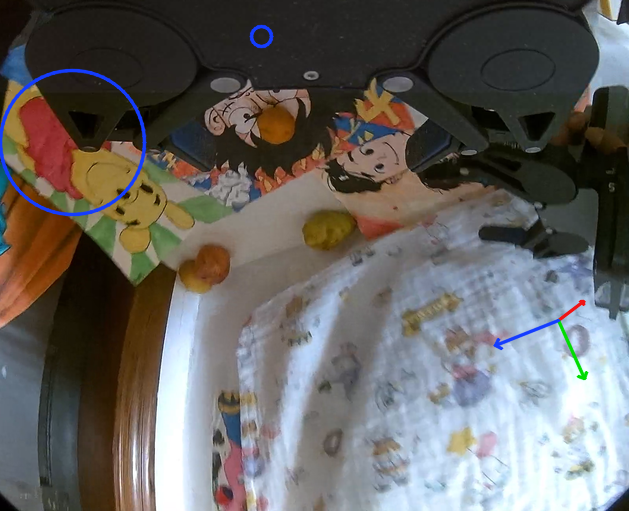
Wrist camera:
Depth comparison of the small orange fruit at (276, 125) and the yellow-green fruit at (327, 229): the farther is the yellow-green fruit.
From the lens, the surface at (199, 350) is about 49.2 centimetres away.
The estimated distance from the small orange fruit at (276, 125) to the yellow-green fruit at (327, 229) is 16.2 centimetres.
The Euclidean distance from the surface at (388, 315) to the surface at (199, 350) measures 36.5 centimetres.
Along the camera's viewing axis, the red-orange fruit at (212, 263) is 45.8 centimetres out.
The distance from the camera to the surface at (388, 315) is 31.5 centimetres.
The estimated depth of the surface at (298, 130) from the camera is 29.7 centimetres.
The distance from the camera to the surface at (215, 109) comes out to 27.2 centimetres.
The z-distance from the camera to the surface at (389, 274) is 35.0 centimetres.
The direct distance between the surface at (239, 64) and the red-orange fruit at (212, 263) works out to 44.0 centimetres.
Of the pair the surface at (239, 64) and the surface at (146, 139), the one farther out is the surface at (146, 139).
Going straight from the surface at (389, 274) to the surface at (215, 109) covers 27.5 centimetres.
